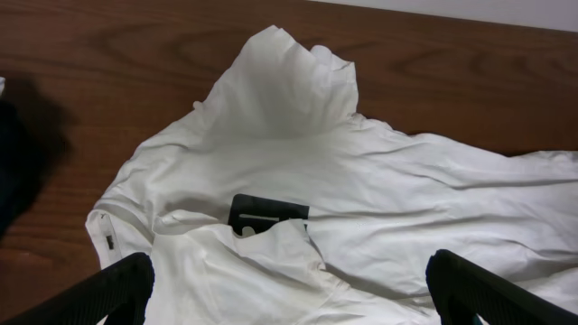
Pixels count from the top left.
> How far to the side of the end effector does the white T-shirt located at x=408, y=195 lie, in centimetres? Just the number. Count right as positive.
14.5
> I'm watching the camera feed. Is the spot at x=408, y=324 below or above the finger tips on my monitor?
below
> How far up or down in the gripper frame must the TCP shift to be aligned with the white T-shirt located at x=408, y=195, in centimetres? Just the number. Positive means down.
12.3
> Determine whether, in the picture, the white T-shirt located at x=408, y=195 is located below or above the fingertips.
above
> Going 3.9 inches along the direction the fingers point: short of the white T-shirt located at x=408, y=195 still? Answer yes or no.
yes
